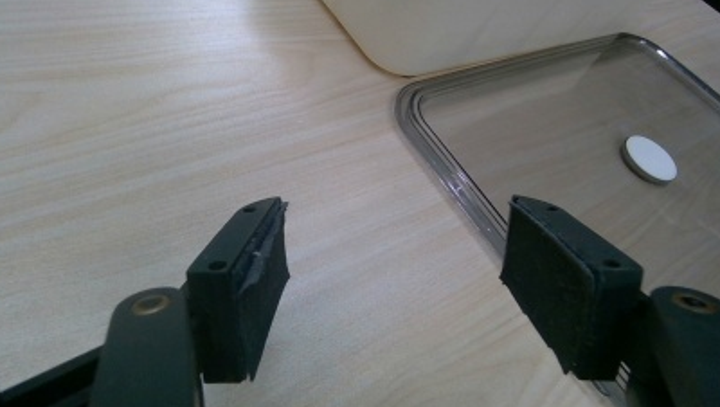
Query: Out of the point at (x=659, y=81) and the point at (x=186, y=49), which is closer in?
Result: I'd say the point at (x=186, y=49).
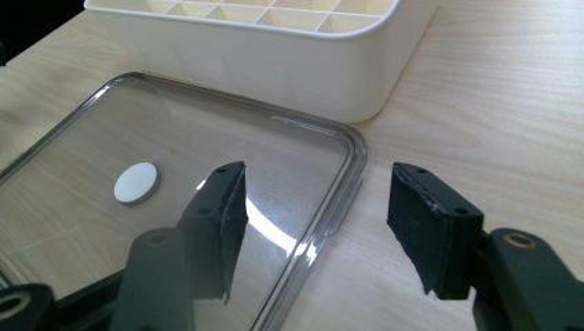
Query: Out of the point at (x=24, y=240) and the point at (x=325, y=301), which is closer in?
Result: I'd say the point at (x=325, y=301).
